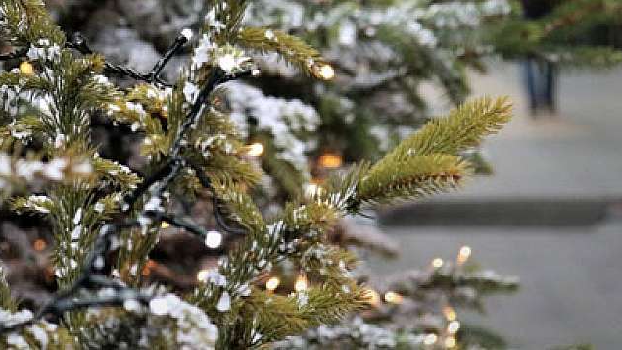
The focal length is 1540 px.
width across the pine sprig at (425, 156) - 39 mm
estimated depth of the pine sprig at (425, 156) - 946 mm
